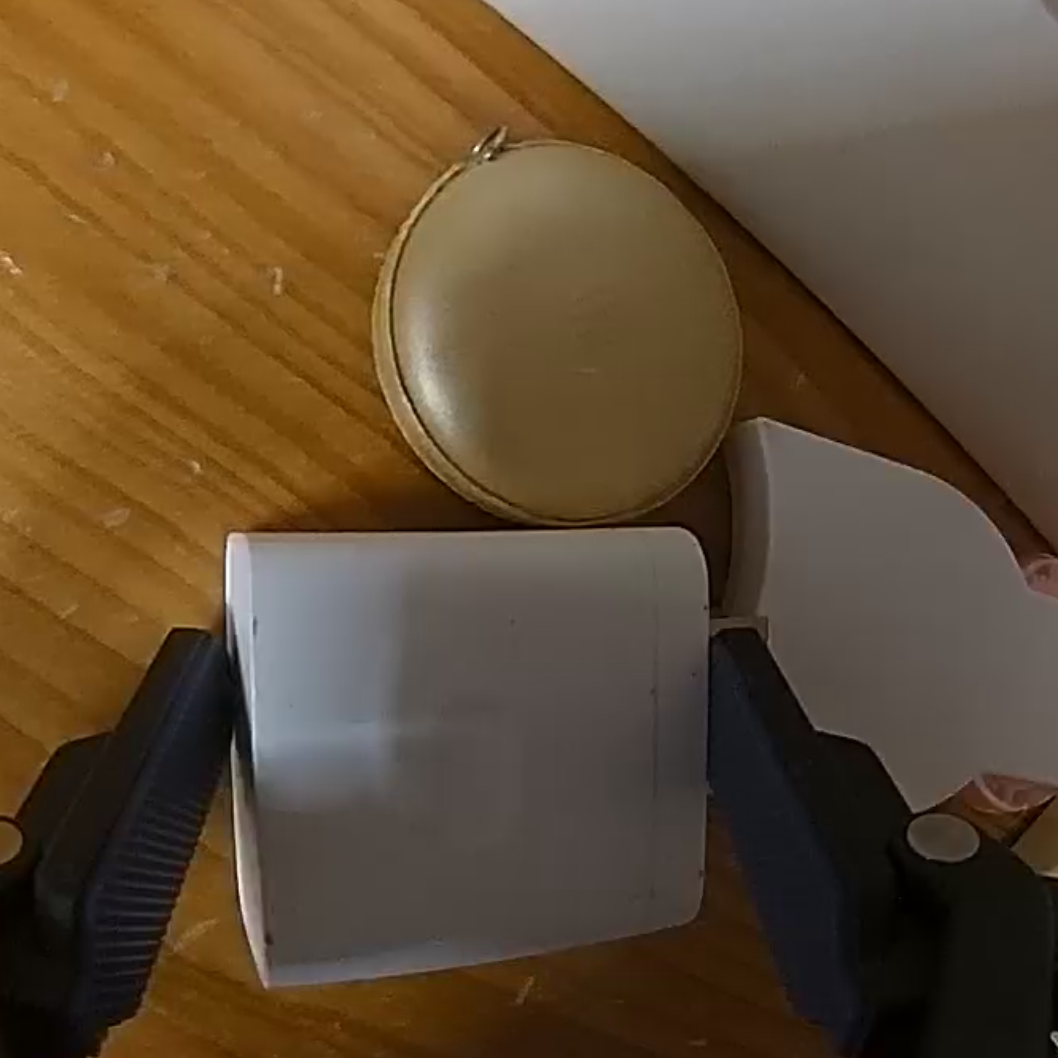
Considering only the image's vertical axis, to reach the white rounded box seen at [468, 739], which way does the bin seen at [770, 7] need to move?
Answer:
Down.
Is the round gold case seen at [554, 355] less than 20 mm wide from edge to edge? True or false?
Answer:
False.
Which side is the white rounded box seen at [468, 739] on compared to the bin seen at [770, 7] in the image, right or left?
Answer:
Left.
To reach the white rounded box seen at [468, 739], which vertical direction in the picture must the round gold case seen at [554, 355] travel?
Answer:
Down.
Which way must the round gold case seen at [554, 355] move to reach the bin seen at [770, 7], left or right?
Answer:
Right.
